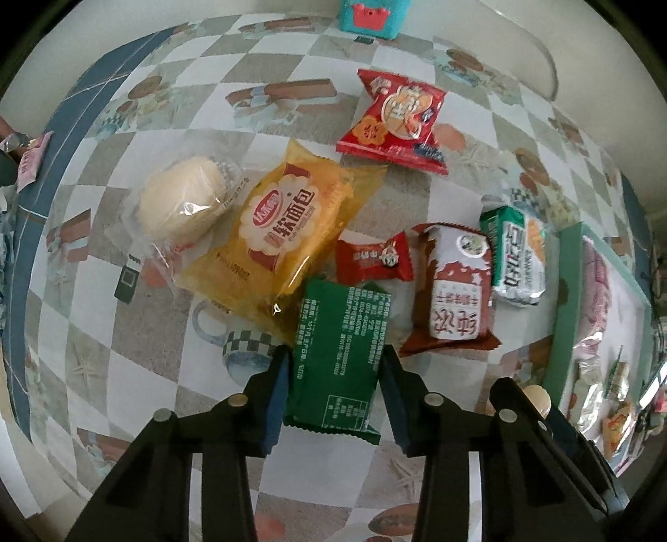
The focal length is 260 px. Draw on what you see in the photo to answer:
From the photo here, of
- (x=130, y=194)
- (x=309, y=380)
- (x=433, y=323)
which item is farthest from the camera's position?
(x=130, y=194)

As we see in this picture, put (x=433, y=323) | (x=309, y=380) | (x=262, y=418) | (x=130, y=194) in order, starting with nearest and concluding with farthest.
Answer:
(x=262, y=418)
(x=309, y=380)
(x=433, y=323)
(x=130, y=194)

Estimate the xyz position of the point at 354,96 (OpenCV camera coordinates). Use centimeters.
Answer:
(1.8, -15.5, 16.7)

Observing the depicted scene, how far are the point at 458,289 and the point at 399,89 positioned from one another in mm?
142

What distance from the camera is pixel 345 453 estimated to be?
13.4cm

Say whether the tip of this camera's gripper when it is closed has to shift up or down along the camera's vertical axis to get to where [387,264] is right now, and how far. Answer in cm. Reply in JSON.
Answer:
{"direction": "up", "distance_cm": 4.6}

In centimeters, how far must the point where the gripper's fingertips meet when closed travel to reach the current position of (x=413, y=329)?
4.9

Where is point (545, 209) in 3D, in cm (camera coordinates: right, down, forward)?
(19.2, -6.9, 16.3)

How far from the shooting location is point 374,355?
0.349 ft

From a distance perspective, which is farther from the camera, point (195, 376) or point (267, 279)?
point (195, 376)

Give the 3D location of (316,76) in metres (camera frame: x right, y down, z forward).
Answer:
(-0.015, -0.185, 0.169)

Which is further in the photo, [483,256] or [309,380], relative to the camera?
[483,256]

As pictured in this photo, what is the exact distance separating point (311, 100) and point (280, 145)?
0.175ft

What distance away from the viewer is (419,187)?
0.157 meters

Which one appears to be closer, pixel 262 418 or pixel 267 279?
pixel 262 418

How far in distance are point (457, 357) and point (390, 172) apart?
12.9cm

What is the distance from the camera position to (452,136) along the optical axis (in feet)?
0.544

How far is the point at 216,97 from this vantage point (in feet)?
0.534

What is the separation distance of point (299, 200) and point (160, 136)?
0.164 m

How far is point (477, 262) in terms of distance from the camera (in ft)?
0.426

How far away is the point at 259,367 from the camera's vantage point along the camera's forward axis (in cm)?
11.7

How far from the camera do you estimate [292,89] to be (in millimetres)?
166

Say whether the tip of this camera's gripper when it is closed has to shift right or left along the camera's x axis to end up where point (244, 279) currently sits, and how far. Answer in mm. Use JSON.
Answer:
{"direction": "left", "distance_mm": 41}

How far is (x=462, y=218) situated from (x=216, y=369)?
18.7 centimetres

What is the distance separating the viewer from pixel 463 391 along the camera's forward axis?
0.464 feet

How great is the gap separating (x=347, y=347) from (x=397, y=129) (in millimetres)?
137

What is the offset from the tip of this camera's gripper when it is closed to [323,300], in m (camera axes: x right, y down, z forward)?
(-0.004, -0.029, -0.022)
